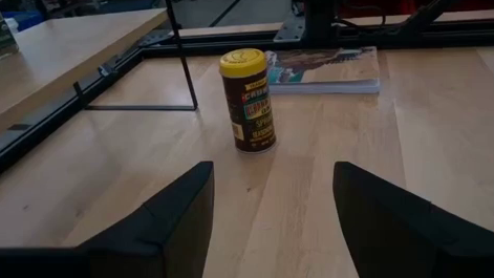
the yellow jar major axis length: 11.4 centimetres
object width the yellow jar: 4.6 centimetres
